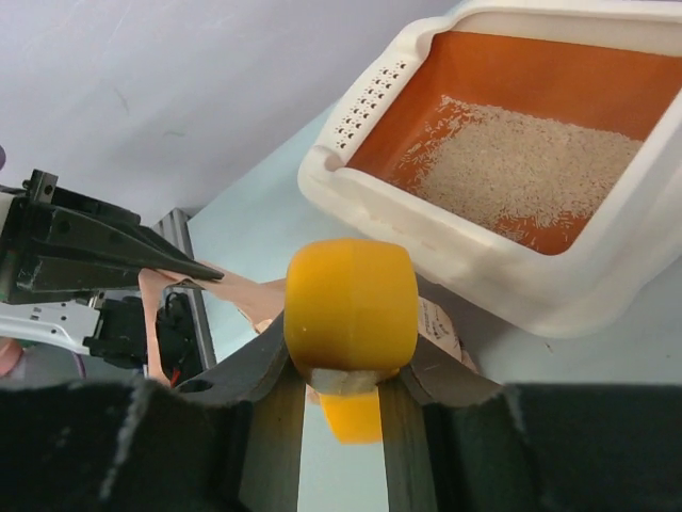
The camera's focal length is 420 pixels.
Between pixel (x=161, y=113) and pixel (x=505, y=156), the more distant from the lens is pixel (x=161, y=113).
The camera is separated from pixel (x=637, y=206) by 11 in.
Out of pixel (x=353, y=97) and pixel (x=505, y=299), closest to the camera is pixel (x=505, y=299).
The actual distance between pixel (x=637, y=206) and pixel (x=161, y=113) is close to 27 in.
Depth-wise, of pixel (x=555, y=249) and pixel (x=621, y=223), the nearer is pixel (x=621, y=223).
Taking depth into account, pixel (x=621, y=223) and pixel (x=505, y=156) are 10 in apart.
